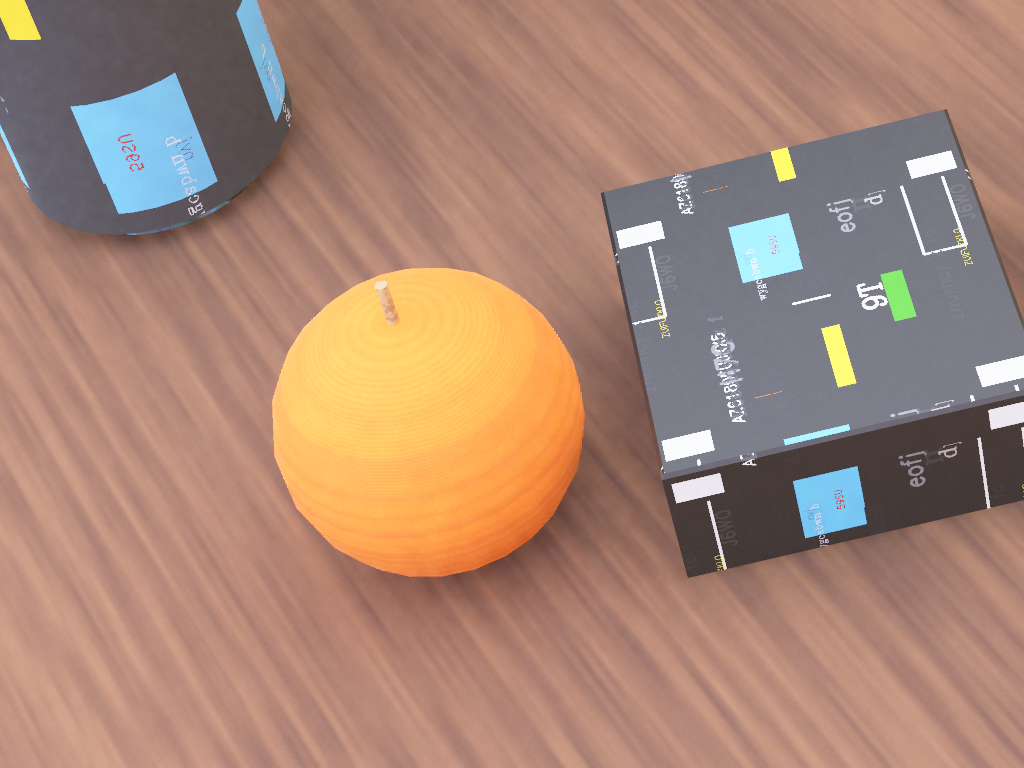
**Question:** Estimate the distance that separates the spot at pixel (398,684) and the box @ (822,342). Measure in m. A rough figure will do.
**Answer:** 0.11

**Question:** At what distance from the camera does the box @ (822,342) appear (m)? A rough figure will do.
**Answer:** 0.55

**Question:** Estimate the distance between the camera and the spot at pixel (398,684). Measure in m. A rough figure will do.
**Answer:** 0.56

